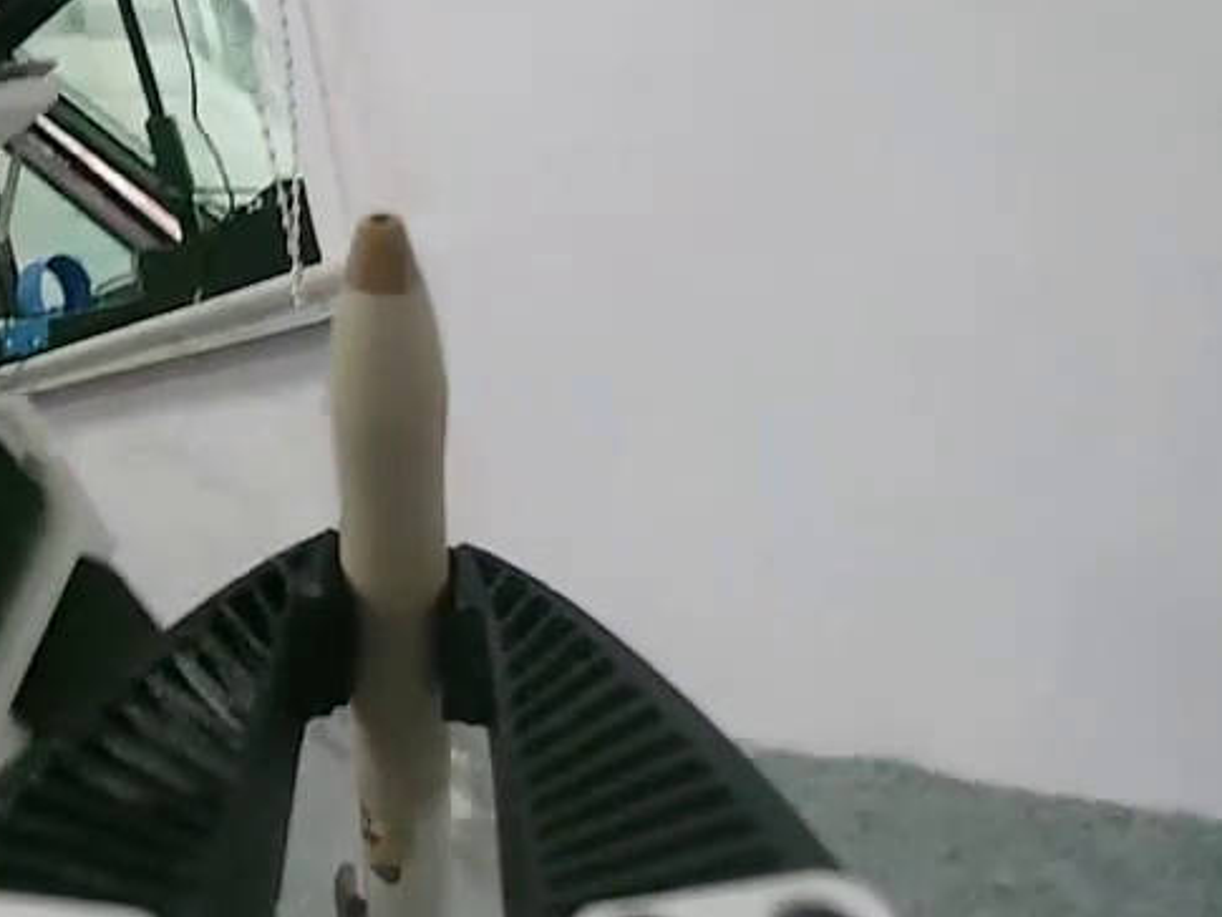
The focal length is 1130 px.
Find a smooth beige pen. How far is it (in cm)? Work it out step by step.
Pixel: (386, 379)
Edge pixels: (346, 575), (444, 575)
Apparent span = 444 - 346 = 98 px
True span ≈ 1.0 cm
Distance = focal length × true span / apparent span = 1130 × 1.0 / 98 = 11.5 cm
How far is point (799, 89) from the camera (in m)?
0.431
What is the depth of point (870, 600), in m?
0.456
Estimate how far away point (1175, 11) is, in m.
0.346
